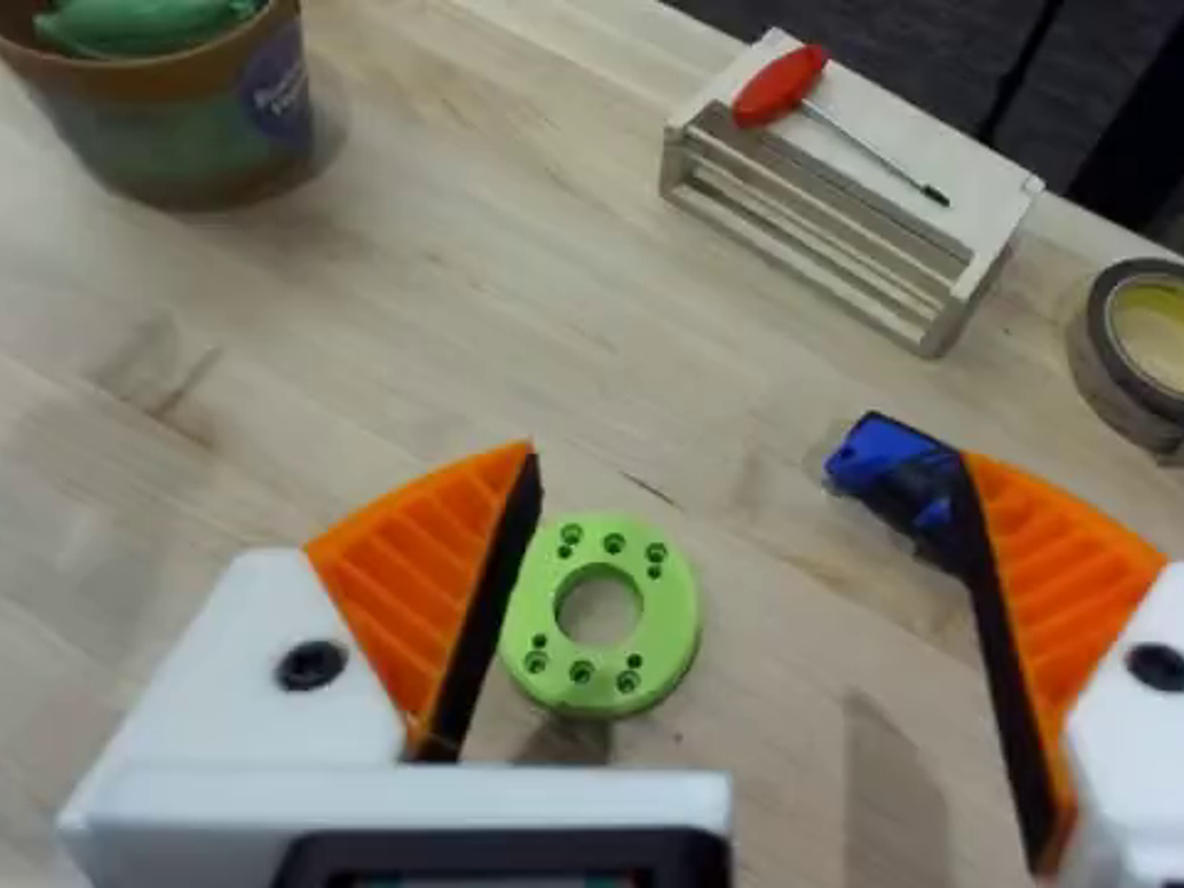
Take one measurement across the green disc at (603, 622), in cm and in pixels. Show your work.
Physical size ~ 8.6 cm
Edges: (573, 714), (638, 520)
Apparent size = sqrt((638 - 573)**2 + (714 - 520)**2) = 205 px
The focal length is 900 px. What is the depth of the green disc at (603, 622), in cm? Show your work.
Depth = focal length * physical size / apparent size = 900 * 8.6 / 205 = 37.8 cm
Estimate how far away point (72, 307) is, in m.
0.433
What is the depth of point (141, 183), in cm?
45.3
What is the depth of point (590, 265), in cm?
49.0
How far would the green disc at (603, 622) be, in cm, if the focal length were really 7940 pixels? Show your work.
Depth = focal length * physical size / apparent size = 7940 * 8.6 / 205 = 333.1 cm
